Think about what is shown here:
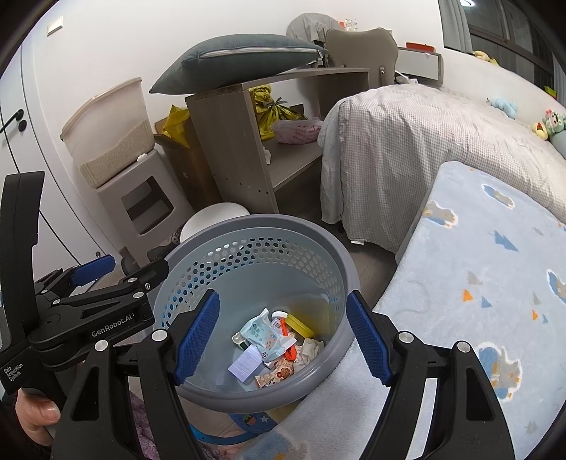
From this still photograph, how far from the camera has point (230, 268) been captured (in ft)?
1.199

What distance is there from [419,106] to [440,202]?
39.2cm

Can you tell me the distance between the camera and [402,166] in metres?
0.473

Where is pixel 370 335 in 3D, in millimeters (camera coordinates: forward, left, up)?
(78, -36, -40)

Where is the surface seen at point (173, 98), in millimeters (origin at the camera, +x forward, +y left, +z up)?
(853, 571, 717)

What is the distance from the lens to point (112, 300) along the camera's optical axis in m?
0.094

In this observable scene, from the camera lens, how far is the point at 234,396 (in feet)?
0.446

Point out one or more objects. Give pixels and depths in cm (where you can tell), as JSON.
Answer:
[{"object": "blue cloud-pattern blanket", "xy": [488, 283]}, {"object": "yellow lid", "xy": [299, 324], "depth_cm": 38.9}, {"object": "grey perforated waste basket", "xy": [329, 248], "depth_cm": 25.8}, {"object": "light blue wet-wipe pack", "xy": [264, 333], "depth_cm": 38.1}]

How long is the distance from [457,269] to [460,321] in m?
0.067

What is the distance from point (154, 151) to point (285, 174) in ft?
1.594

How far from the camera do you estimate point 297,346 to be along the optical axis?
0.371m

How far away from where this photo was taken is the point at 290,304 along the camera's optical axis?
413mm

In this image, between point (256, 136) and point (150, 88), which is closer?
point (256, 136)

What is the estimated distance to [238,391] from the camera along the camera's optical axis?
0.337 meters

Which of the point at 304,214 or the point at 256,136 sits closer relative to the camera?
the point at 256,136

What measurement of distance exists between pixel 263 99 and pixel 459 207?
1.196m

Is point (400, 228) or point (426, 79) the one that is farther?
point (426, 79)

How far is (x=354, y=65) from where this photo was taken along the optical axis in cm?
100.7
